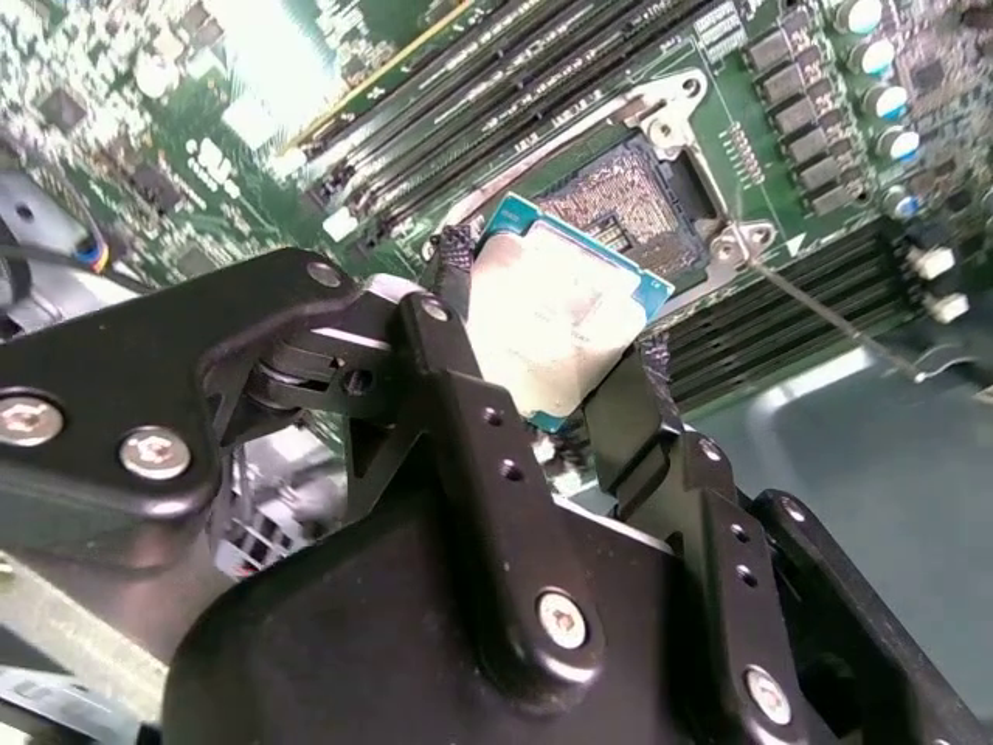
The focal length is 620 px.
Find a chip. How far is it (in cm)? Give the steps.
Location: (579, 334)
Edges: (468, 274), (615, 361)
Size in pixels = √((615 - 468)² + (361 - 274)²) = 171 px
Physical size ≈ 4.1 cm
Depth = focal length × physical size / size in pixels = 620 × 4.1 / 171 = 14.9 cm
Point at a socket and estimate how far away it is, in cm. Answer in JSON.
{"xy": [643, 193], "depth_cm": 19.4}
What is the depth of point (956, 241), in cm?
20.4
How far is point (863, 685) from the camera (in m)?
0.086
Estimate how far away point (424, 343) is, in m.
0.100
